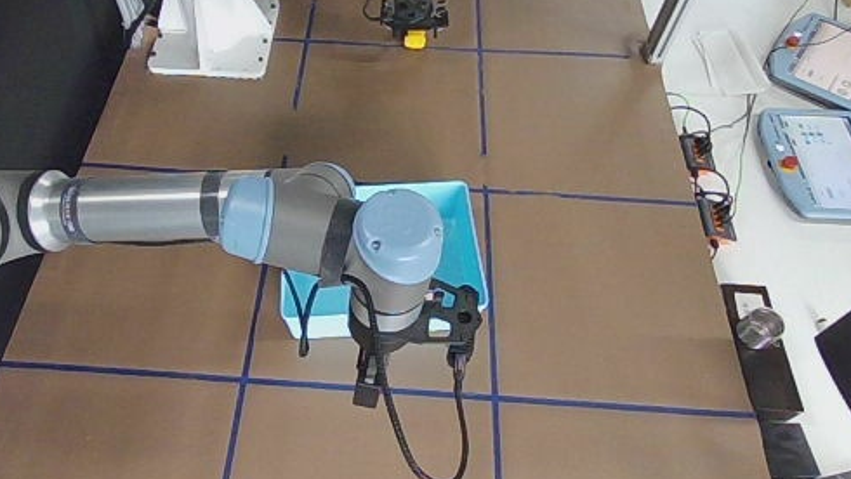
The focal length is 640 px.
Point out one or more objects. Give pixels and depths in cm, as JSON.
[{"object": "silver metal cylinder weight", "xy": [761, 327], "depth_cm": 109.1}, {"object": "white pedestal column base", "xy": [209, 21], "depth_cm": 137.3}, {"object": "white paper sheet", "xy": [730, 70], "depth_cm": 156.4}]
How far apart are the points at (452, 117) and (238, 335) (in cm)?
63.0
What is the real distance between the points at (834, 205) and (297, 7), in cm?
124.5
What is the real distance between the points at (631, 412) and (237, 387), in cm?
61.7
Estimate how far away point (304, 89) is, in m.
1.397
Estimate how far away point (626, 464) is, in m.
0.952
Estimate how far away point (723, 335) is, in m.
1.069
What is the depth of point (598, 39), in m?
1.495
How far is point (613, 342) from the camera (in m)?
1.059
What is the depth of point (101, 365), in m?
1.037
